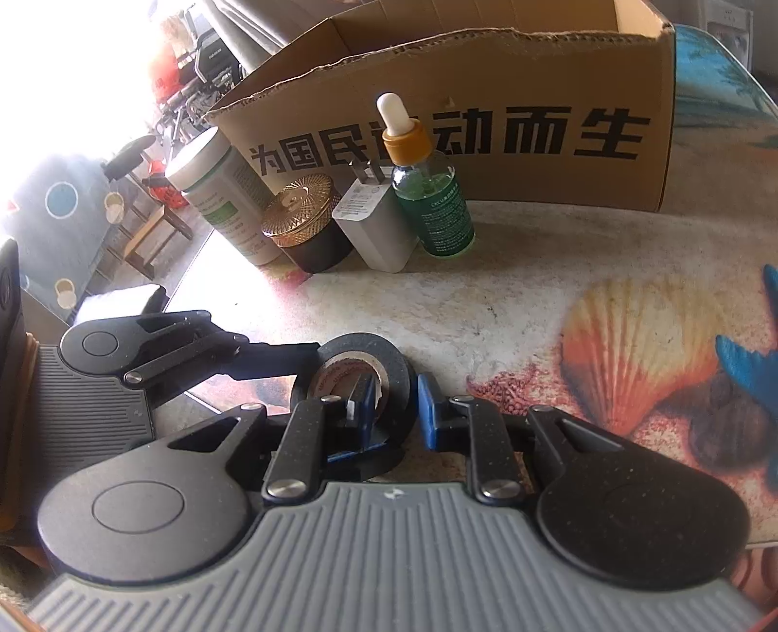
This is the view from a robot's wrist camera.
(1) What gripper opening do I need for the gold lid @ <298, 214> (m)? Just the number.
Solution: 0.055
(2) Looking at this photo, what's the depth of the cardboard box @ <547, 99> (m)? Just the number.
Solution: 0.143
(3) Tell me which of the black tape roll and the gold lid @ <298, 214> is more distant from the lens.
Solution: gold lid
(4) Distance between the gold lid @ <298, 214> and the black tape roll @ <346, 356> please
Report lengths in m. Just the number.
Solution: 0.106
